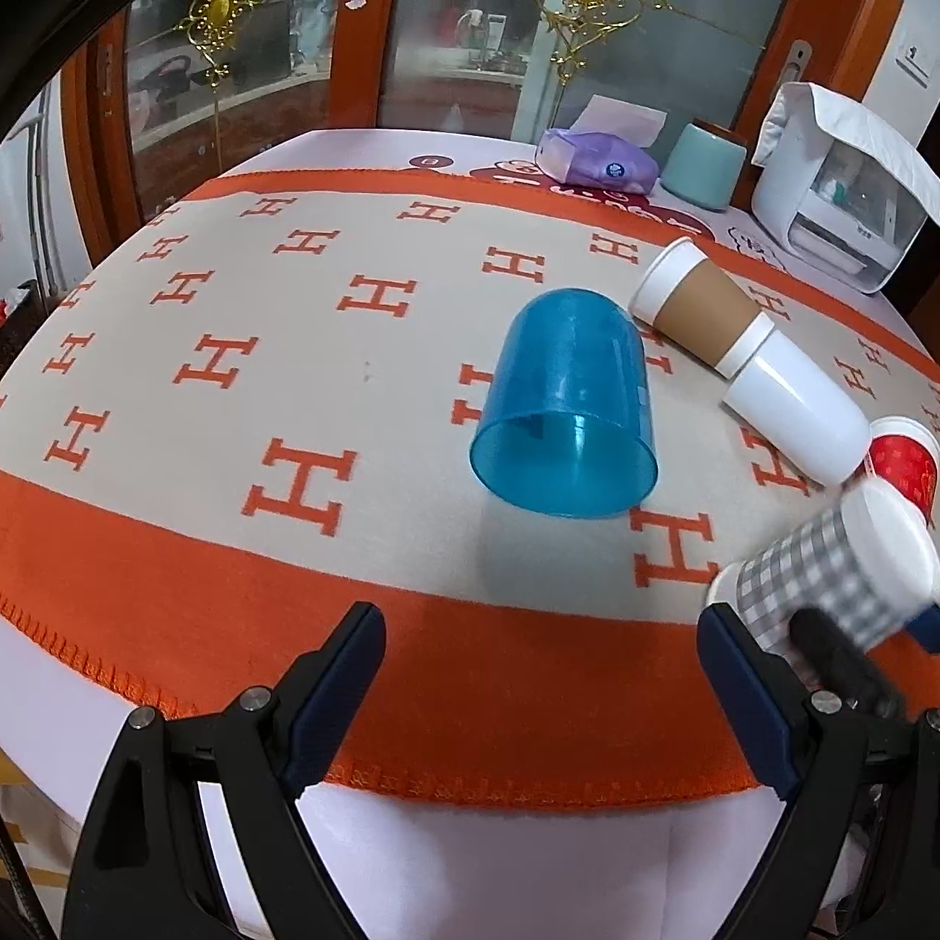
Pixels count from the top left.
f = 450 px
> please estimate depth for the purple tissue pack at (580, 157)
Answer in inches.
16.3 in.
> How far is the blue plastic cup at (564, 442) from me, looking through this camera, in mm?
212 mm.
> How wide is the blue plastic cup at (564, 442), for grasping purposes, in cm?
6.3 cm.
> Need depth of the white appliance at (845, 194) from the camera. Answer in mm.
421 mm.
